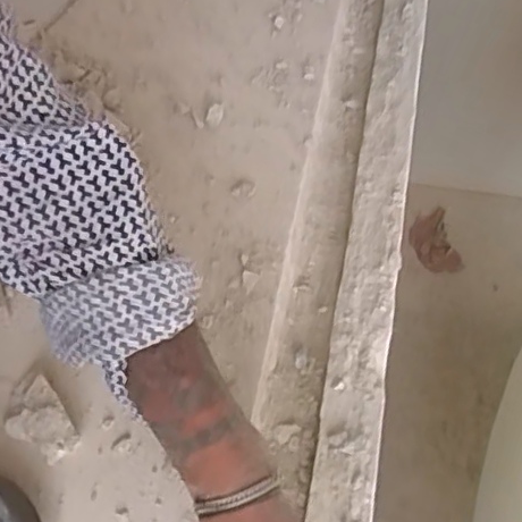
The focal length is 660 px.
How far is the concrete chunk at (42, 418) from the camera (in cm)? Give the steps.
Opposite edges: (14, 386), (64, 457)
Physical size ≈ 6.4 cm
Size in pixels = √((64 − 14)² + (457 − 386)²) = 87 px
Depth = focal length × physical size ÷ size in pixels = 660 × 6.4 ÷ 87 = 48.6 cm
